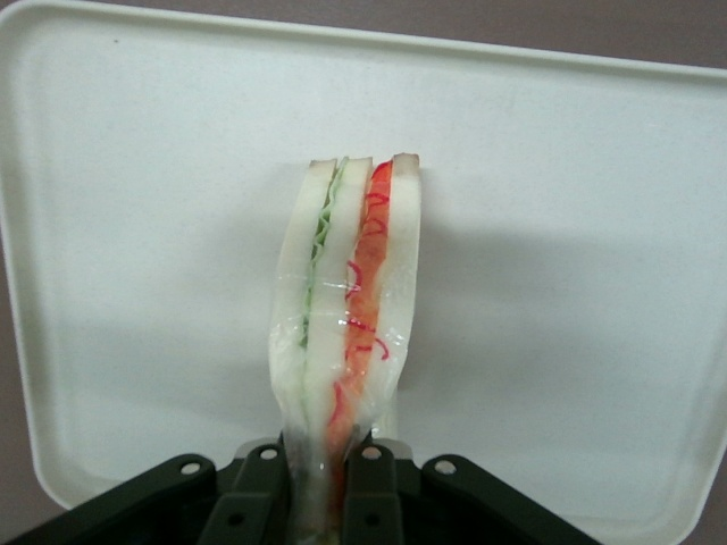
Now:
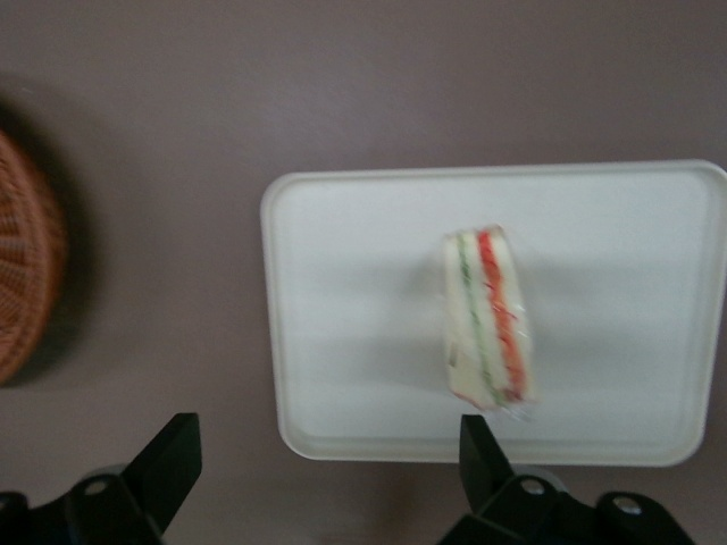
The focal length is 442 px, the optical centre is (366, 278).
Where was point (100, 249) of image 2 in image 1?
out of view
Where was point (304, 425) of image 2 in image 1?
[88, 461]
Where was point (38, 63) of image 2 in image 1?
out of view
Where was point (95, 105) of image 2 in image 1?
out of view
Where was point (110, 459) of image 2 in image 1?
out of view
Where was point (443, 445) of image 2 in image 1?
hidden
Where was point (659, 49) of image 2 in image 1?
out of view
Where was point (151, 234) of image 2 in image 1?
out of view
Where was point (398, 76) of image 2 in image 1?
out of view
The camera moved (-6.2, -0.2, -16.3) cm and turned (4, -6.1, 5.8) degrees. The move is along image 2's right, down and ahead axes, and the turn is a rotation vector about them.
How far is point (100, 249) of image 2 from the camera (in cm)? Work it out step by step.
Same point in image 1: out of view, so can't triangulate
Depth ≈ 40.3 cm
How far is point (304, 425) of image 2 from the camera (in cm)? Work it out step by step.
Same point in image 1: (88, 461)
Lens distortion: small
Without the rotation = (88, 461) rotated by (-4, 6.1, -5.8) degrees = (162, 511)
Parallax in x = 162 - 304 = -142 px
Pixels from centre = 162 - 366 = -204 px
Depth = (focal length * move right - pixels from centre * move ahead) / parallax = (442 * (-6.2) - (-204) * (-16.3)) / (-142) = (-2740.4 - 3325.2) / (-142) = -6065.6 / (-142) = 42.7 cm
